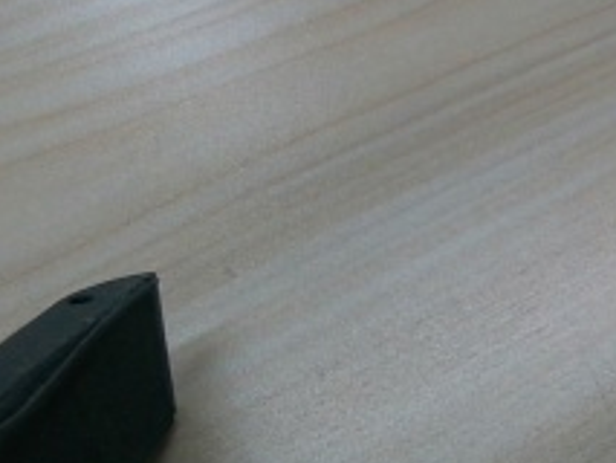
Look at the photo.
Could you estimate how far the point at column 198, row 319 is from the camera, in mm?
Approximately 134mm.
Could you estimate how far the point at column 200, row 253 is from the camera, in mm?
Approximately 142mm.
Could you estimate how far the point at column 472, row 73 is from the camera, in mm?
Approximately 155mm.
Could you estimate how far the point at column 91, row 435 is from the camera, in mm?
Approximately 79mm.
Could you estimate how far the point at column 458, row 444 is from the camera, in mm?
Approximately 113mm.
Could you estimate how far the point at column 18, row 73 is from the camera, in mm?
Approximately 177mm.
